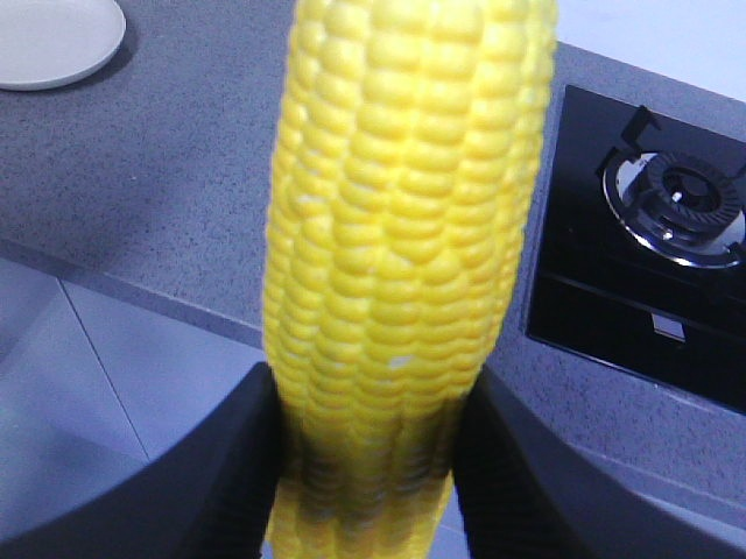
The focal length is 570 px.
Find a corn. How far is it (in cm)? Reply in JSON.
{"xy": [405, 163], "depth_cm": 7.9}
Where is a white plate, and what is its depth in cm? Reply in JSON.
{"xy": [55, 41], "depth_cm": 59.2}
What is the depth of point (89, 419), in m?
0.862
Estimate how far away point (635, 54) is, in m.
0.765
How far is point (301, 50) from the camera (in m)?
0.080
